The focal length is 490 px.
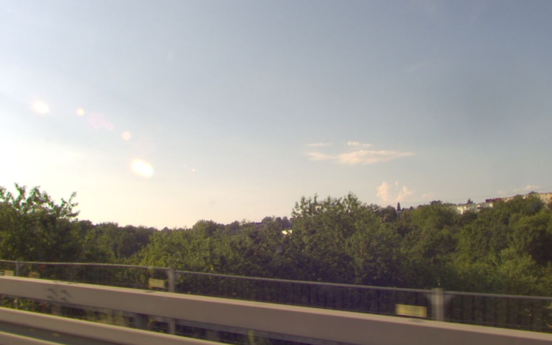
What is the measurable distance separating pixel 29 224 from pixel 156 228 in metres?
8.79

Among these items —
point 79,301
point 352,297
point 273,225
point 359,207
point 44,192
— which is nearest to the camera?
point 79,301

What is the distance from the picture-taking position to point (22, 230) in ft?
61.8

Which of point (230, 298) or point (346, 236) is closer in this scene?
point (230, 298)

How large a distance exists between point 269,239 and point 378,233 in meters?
8.02

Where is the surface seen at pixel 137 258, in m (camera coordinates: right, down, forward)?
(-6.89, 4.13, 24.13)

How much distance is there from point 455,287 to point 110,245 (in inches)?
801

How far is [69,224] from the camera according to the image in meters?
19.6

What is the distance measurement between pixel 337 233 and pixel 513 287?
1174 centimetres

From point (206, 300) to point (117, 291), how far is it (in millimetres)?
3904

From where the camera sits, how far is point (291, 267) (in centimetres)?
2351

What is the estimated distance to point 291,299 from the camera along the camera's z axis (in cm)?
2344

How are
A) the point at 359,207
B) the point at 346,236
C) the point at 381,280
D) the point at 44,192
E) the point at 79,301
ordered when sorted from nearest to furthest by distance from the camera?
1. the point at 79,301
2. the point at 44,192
3. the point at 381,280
4. the point at 346,236
5. the point at 359,207

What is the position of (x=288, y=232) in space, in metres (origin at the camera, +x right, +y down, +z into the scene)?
(0.79, 3.61, 30.61)

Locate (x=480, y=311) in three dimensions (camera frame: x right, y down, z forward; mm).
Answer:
(12835, 8399, 30903)

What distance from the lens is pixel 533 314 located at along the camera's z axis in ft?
101

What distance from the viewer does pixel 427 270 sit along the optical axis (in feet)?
97.7

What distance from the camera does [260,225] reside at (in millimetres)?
24383

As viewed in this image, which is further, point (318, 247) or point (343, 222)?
point (343, 222)

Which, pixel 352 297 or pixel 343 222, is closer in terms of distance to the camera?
pixel 352 297

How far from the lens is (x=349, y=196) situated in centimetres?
3396

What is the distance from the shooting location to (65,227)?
63.5ft

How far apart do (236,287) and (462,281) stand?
17.3 meters
